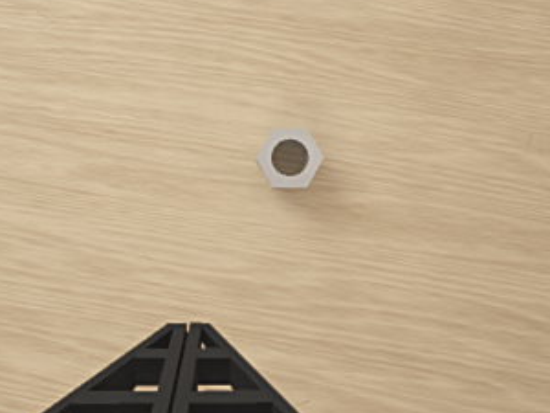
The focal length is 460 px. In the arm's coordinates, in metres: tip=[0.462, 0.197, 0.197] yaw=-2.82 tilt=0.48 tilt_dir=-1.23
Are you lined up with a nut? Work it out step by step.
Nut: pixel (290, 140)
Where the gripper would land: (218, 277)
Offset right in the image ≈ 0.033 m
Offset up in the image ≈ 0.062 m
Image right, in the arm's axes = (cos(yaw), sin(yaw)) = (cos(-2.82), sin(-2.82)) = (-0.949, -0.316)
Image up, in the arm's axes = (-sin(yaw), cos(yaw)) = (0.316, -0.949)
Move = offset right × image right + offset up × image up = 0.033 × (-0.949, -0.316) + 0.062 × (0.316, -0.949) = (-0.012, -0.069) m
Target = tip + move = (0.462, 0.197) + (-0.012, -0.069) = (0.450, 0.128) m
Length of the move = √((-0.012)² + (-0.069)²) = 0.070 m
Lined up (within 0.02 m)? 0.070 ≥ 0.02, so no
